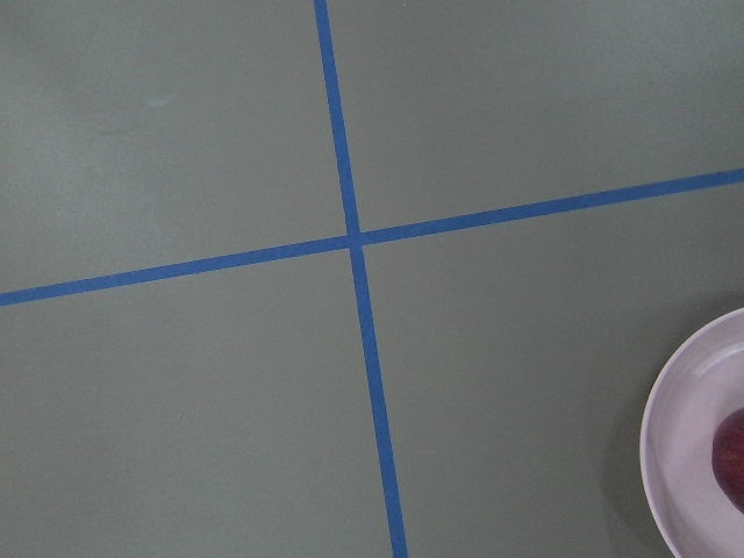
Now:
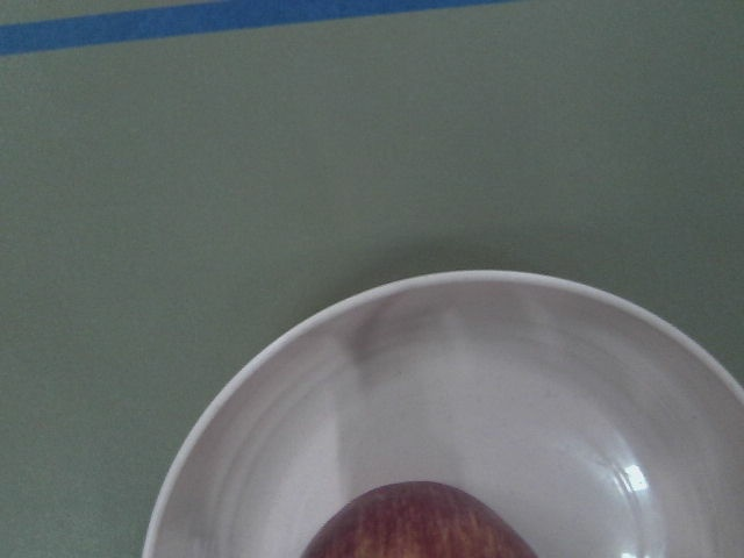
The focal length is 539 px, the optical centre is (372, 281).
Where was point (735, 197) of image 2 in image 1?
out of view
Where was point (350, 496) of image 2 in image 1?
[717, 421]
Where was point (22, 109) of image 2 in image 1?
[529, 244]
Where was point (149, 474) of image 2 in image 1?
[606, 416]
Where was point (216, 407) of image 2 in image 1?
[667, 368]
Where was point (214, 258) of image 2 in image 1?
[628, 307]
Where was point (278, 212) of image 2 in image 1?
[657, 284]
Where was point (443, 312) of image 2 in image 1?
out of view
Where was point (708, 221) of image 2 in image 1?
out of view
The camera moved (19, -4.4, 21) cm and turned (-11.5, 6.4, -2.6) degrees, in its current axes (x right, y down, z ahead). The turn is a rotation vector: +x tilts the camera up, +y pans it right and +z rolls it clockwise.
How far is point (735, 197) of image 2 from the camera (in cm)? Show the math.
In image 1: out of view, so can't triangulate
Depth ≈ 18.3 cm
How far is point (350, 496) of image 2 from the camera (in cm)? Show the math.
In image 1: (717, 421)
Lens distortion: small
With the camera's turn undone = (717, 421) rotated by (11.5, -6.4, 2.6) degrees = (625, 318)
Disparity in x = 625 − 350 = 275 px
Pixels from centre = 625 − 372 = 253 px
Depth = (focal length × move right − pixels from centre × move ahead) / disparity = (539 × 19 − 253 × 21) / 275 = (10241 − 5313) / 275 = 4928 / 275 = 17.9 cm
